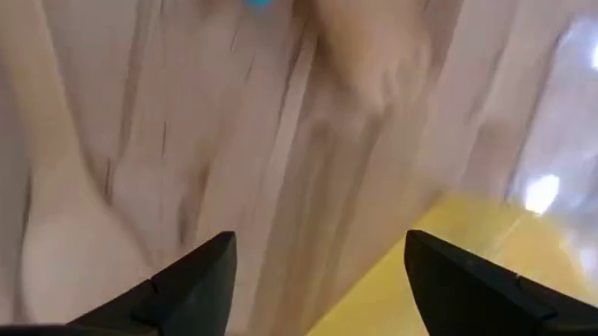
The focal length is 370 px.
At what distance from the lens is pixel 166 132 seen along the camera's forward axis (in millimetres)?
201

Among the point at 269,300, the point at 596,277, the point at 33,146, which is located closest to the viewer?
the point at 33,146

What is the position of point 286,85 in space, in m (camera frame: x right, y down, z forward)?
(-0.008, -0.048, 0.218)

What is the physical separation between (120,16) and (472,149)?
245 mm

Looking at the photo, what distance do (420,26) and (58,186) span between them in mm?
225

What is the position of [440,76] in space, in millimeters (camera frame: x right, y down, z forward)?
(95, -62, 252)

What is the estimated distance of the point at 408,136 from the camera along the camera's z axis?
25.5cm

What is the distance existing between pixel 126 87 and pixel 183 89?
0.094ft

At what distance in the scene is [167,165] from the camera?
0.206m

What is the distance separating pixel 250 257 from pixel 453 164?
0.529ft

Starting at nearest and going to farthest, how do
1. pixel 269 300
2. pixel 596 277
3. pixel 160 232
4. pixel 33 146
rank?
1. pixel 33 146
2. pixel 160 232
3. pixel 269 300
4. pixel 596 277

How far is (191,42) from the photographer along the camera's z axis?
0.640ft

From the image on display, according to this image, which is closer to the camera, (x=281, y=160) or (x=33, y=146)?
(x=33, y=146)

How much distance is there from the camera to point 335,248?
0.844ft

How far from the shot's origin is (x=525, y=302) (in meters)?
0.064

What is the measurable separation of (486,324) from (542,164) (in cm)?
28.8

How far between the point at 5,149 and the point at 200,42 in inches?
4.34

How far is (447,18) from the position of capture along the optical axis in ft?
0.798

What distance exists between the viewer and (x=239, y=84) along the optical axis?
208 millimetres

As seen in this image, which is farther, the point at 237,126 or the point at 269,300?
the point at 269,300

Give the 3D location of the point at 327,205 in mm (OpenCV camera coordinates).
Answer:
(19, 25, 247)

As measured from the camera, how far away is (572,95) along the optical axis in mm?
297

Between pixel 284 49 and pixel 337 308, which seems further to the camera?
pixel 337 308
